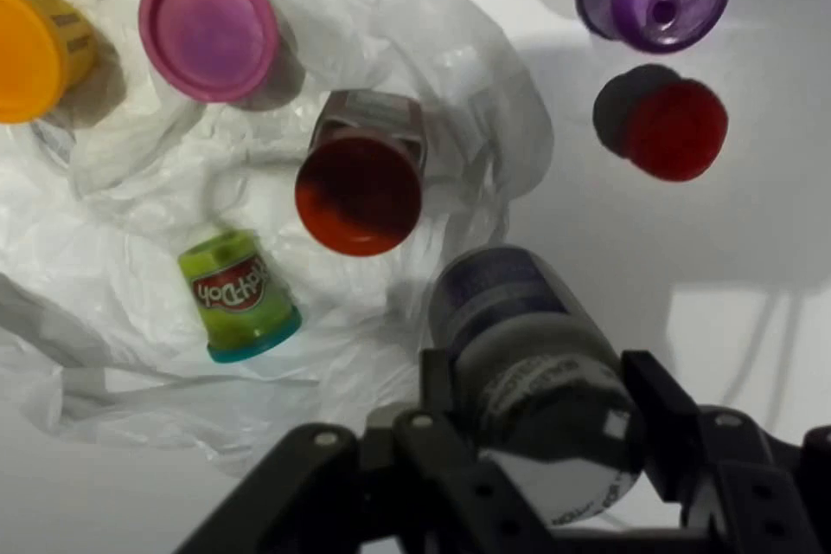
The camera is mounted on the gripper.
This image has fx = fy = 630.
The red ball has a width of 4.2 centimetres.
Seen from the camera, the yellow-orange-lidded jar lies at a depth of 24.0 centimetres.
